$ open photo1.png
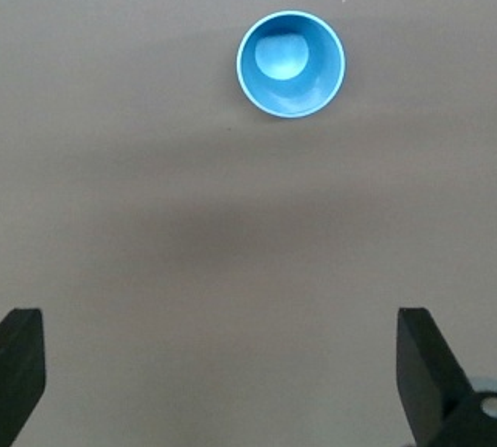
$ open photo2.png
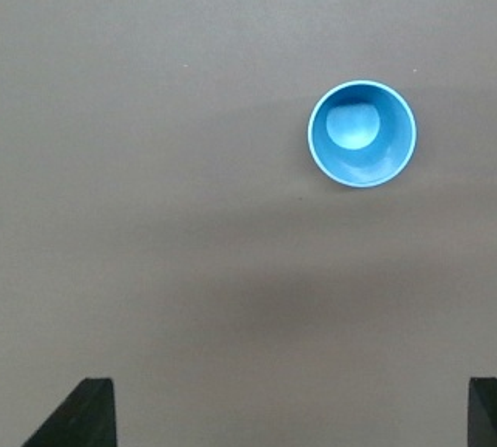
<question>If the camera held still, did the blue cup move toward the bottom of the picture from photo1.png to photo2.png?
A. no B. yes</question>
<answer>B. yes</answer>
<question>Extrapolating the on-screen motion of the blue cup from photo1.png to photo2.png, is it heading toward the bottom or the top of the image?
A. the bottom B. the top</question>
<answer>A. the bottom</answer>
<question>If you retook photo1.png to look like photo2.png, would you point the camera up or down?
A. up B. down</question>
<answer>A. up</answer>
